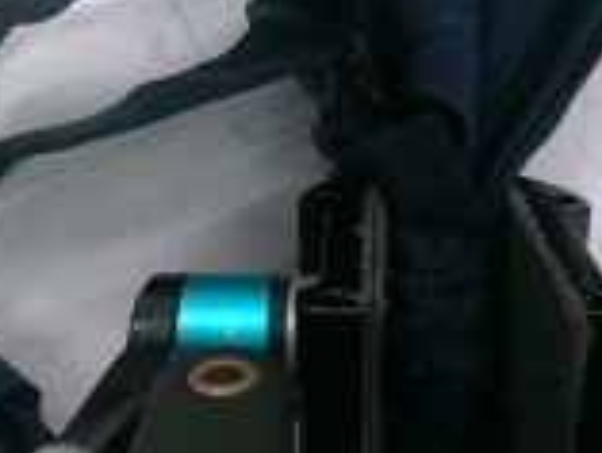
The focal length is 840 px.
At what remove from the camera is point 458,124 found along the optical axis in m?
0.088

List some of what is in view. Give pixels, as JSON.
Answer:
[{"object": "navy bow tie", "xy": [465, 36]}]

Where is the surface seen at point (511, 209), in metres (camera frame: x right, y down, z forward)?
(0.023, -0.002, 0.090)

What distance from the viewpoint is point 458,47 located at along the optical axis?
8.7cm

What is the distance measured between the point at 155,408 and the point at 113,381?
14 millimetres

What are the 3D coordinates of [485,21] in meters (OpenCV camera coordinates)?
(0.020, -0.022, 0.089)

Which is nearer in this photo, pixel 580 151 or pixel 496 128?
pixel 496 128

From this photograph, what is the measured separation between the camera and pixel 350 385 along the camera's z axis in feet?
0.260

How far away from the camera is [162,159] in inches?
4.70

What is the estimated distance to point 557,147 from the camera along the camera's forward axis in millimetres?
113

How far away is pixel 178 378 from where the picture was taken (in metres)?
0.073

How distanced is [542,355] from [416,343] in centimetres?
1.4

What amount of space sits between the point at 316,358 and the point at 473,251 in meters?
0.023

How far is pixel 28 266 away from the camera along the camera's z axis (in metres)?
0.119

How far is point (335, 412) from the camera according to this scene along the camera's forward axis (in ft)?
0.262

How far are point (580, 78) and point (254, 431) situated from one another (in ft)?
0.186

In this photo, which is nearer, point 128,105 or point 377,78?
point 377,78
